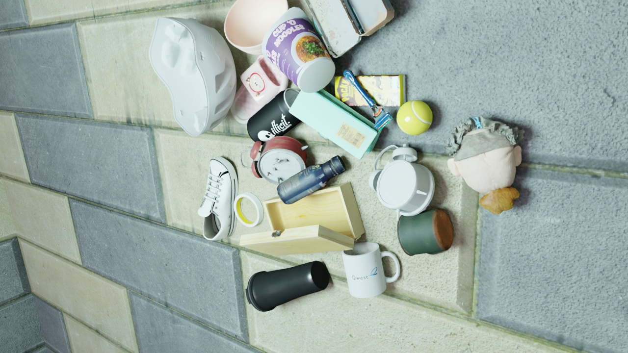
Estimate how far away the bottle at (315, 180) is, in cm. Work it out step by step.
Edge pixels: (279, 196), (344, 163)
True size across the view ≈ 16.2 cm
Size in the image = √((344 − 279)² + (196 − 163)²) = 73 px
Focal length ≈ 450 px
Depth = focal length × true size / size in the image = 450 × 16.2 / 73 = 99.9 cm
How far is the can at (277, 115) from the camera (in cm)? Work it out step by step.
Edge pixels: (248, 133), (299, 92)
True size across the view ≈ 14.9 cm
Size in the image = √((299 − 248)² + (133 − 92)²) = 65 px
Depth = focal length × true size / size in the image = 450 × 14.9 / 65 = 103.2 cm
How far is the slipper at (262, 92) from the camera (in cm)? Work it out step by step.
Edge pixels: (278, 69), (232, 116)
True size across the view ≈ 15.5 cm
Size in the image = √((278 − 232)² + (116 − 69)²) = 66 px
Depth = focal length × true size / size in the image = 450 × 15.5 / 66 = 105.7 cm
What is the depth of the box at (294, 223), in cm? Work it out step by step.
Edge pixels: (239, 243), (361, 216)
True size across the view ≈ 29.0 cm
Size in the image = √((361 − 239)² + (243 − 216)²) = 125 px
Depth = focal length × true size / size in the image = 450 × 29.0 / 125 = 104.4 cm
